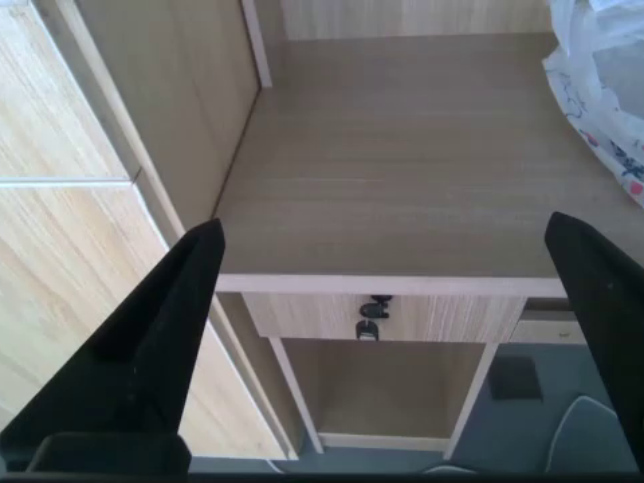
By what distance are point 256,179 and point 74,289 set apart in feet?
0.712

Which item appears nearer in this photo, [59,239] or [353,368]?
[59,239]

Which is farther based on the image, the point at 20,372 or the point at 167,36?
the point at 20,372

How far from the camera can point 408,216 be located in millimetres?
435

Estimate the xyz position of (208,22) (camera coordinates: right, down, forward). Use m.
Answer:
(-0.110, -0.215, 0.438)

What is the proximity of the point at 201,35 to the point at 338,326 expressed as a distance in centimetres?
32.1

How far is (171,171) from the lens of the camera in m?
0.371

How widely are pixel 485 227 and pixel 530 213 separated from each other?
0.166ft

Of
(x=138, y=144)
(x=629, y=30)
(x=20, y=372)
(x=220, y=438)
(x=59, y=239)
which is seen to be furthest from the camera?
(x=220, y=438)

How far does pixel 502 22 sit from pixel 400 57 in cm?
16.4

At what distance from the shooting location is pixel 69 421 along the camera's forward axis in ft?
0.237

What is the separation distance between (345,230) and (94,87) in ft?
0.783

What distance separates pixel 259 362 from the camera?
617mm

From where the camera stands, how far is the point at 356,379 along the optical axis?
0.918 m

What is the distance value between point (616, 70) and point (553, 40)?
13.5 centimetres

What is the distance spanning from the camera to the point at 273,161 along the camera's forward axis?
20.00 inches

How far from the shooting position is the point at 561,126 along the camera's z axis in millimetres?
507

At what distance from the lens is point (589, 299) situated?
10.5 cm

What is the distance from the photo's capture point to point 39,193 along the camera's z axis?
351 millimetres

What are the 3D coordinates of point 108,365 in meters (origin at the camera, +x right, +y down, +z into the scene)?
(-0.038, 0.022, 0.080)

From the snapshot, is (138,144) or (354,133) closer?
(138,144)

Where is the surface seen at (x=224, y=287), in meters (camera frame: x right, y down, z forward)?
(-0.091, 0.044, 0.419)

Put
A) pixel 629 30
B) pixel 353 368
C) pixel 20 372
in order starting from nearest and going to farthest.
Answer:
pixel 629 30 < pixel 20 372 < pixel 353 368
